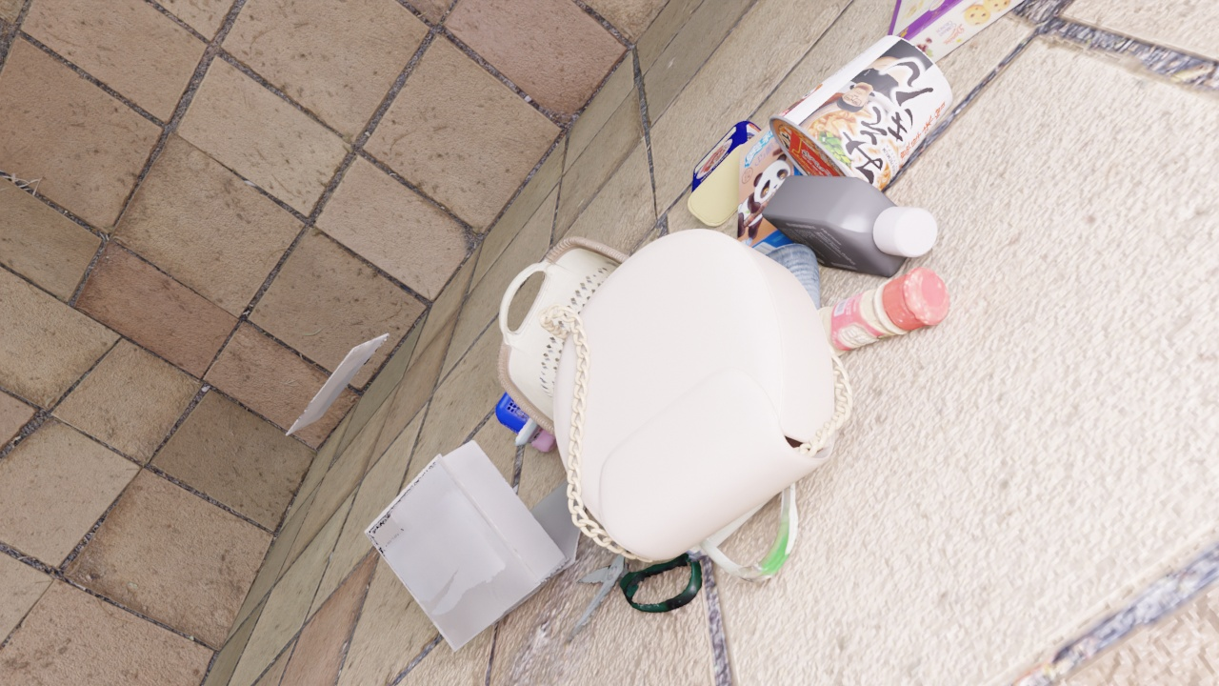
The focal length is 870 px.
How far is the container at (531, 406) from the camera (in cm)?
117.2
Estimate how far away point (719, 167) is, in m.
1.080
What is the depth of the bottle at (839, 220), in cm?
71.4
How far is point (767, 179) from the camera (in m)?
0.910
